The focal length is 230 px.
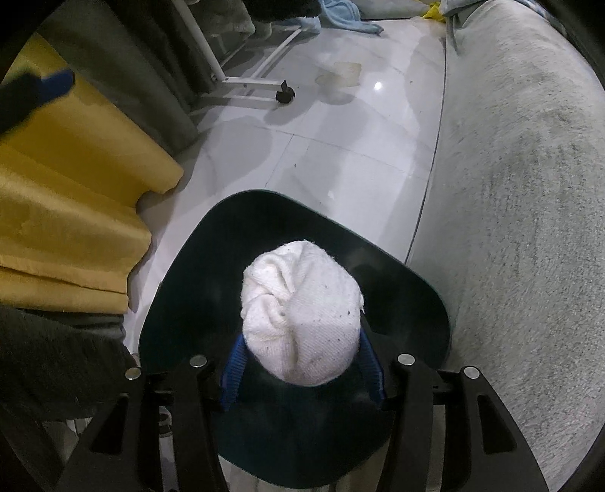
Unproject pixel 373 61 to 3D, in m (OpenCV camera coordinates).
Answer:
(0.227, -0.616, 0.521)

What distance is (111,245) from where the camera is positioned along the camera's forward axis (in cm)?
38.5

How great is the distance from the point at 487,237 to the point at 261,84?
594 mm

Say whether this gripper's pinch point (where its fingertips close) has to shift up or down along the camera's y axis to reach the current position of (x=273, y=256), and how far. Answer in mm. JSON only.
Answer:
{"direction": "up", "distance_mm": 36}

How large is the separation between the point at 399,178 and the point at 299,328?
45.8 cm

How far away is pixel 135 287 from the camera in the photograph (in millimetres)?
501

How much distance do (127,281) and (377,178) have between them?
684 millimetres

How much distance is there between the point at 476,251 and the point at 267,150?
1.586ft

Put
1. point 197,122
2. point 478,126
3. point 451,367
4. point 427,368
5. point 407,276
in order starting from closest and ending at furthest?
point 427,368 → point 451,367 → point 407,276 → point 478,126 → point 197,122

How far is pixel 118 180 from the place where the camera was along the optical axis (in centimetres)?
40.2

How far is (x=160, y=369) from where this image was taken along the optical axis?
0.589 ft

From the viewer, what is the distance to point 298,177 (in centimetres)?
47.8

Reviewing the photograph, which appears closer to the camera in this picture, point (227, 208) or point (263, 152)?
point (227, 208)

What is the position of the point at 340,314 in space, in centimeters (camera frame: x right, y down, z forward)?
(1.5, 2.4, 9.1)

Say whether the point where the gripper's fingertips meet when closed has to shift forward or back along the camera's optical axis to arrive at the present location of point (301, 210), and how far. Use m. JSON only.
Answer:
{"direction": "forward", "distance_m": 0.037}

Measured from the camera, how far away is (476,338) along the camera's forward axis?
4.11 inches

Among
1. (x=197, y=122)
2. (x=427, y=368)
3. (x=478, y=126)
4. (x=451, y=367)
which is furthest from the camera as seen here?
(x=197, y=122)

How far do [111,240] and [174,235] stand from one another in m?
0.163

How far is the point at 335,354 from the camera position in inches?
3.34

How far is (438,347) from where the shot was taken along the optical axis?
137mm

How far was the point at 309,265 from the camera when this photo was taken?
0.101 m

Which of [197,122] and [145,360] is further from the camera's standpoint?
[197,122]

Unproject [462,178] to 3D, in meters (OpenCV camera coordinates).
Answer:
(0.178, -0.085, 0.202)

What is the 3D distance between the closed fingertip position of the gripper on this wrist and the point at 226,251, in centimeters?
12.0

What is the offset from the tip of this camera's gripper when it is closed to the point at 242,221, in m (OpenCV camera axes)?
(-0.053, -0.065, 0.070)

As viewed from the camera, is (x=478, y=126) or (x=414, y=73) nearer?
(x=478, y=126)

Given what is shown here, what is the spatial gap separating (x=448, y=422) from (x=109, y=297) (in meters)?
0.625
